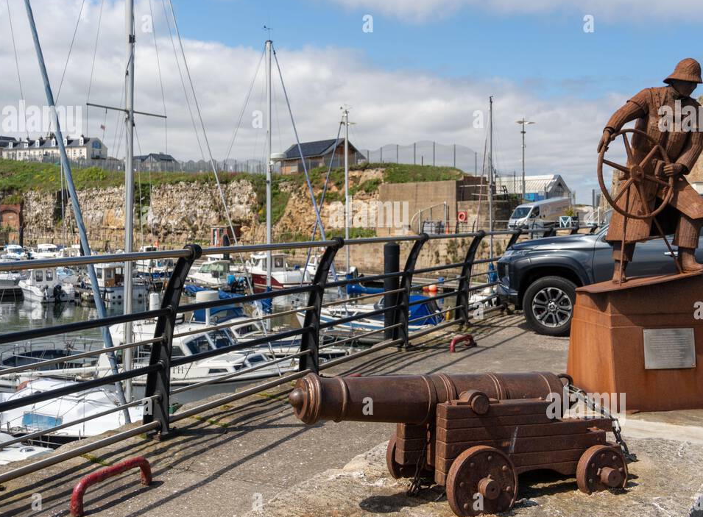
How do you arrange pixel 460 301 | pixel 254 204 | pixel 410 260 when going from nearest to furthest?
pixel 410 260 → pixel 460 301 → pixel 254 204

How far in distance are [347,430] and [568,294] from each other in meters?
5.01

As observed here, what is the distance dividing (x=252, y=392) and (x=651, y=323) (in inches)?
134

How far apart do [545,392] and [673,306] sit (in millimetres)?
2935

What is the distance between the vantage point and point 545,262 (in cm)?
942

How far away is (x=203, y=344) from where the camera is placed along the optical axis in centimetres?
2187

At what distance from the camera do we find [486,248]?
165ft

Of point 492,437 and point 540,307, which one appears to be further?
point 540,307

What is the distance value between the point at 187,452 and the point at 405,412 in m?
2.23

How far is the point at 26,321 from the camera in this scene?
42.0 meters

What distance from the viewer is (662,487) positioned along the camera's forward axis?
339cm

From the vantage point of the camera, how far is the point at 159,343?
499cm

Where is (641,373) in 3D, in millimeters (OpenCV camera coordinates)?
(2365, 942, 5697)

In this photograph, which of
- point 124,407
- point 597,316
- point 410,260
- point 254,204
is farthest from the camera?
point 254,204

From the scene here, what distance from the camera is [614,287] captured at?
566 cm

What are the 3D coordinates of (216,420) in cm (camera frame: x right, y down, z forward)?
(-105, 126, 554)

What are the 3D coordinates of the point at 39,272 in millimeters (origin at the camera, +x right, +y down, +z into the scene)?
(-21367, 952, 48808)

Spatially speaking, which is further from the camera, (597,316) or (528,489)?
(597,316)

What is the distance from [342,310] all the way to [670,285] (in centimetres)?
2027

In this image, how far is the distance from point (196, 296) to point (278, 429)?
32626 mm

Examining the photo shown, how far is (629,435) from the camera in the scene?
16.7ft

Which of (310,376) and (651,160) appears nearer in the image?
(310,376)

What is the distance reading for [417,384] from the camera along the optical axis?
3.15m
